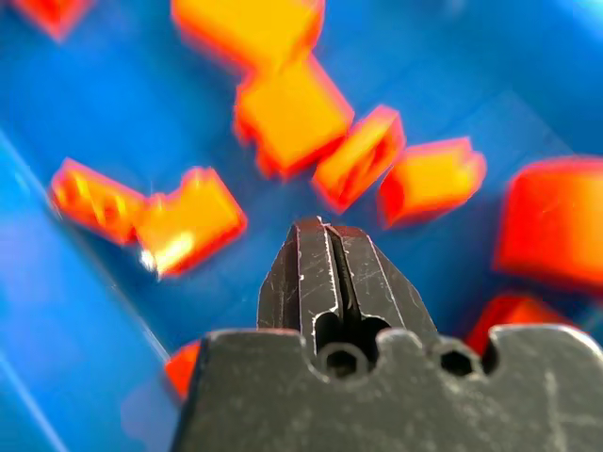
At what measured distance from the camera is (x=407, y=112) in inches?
6.01

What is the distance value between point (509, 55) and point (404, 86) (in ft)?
0.149

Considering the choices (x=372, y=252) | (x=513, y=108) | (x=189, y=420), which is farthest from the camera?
(x=513, y=108)

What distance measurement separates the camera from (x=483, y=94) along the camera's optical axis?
156mm

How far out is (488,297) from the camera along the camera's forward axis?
13.3 centimetres

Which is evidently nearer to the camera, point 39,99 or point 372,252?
point 372,252

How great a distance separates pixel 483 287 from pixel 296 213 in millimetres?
74

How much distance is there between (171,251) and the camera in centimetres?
12.0

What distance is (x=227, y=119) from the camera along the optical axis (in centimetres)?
14.8

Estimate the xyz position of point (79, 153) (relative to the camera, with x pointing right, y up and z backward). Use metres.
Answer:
(-0.085, 0.028, -0.144)

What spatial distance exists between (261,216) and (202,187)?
2.6cm

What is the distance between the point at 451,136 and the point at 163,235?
0.118 m

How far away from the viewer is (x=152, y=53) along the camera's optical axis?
0.509ft

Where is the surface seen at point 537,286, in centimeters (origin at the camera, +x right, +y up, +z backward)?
(8.7, -2.2, -13.3)

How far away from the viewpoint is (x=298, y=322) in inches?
2.51

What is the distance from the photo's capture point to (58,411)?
96 mm

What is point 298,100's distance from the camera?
0.129 meters

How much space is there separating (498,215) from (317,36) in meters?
0.104

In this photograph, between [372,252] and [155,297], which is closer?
[372,252]

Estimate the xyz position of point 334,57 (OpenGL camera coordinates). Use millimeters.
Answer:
(16, 71, -156)

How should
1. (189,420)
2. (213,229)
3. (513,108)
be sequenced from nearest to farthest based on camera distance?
(189,420) < (213,229) < (513,108)

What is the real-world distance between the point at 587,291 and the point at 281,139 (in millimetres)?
111

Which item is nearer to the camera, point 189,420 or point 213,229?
point 189,420
